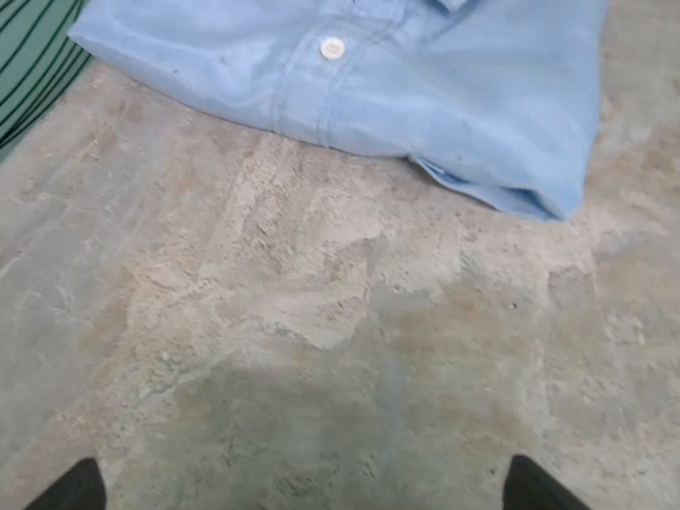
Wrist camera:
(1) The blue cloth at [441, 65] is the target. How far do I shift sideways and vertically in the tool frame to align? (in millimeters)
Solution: Right 69 millimeters; up 66 millimeters.
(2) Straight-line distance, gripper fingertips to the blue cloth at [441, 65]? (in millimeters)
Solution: 176 millimeters.
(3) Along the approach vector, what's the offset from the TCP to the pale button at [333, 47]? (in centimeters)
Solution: 15.0 centimeters.
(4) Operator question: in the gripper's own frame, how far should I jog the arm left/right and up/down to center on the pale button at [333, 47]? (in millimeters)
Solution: Right 17 millimeters; up 73 millimeters.
